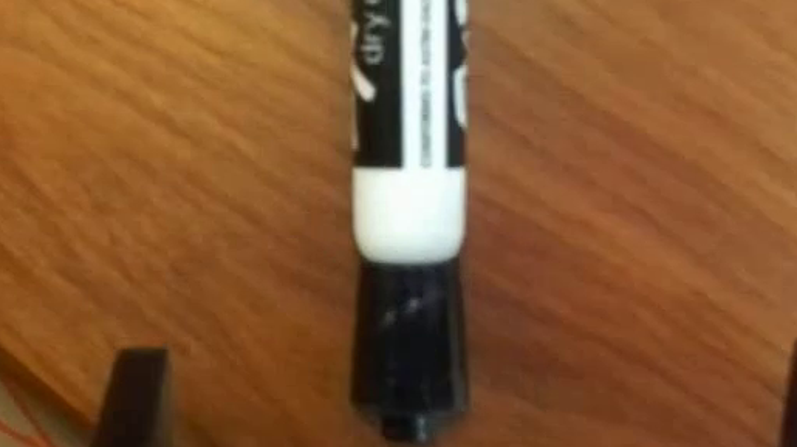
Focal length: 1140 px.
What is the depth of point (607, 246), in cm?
18.9
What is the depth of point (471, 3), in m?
0.188
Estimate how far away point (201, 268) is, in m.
0.202
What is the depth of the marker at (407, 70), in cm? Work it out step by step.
Real size ≈ 1.7 cm
Edges: (352, 70), (466, 70)
Size in pixels = 466 - 352 = 114 px
Depth = focal length * real size / size in pixels = 1140 * 1.7 / 114 = 17.0 cm
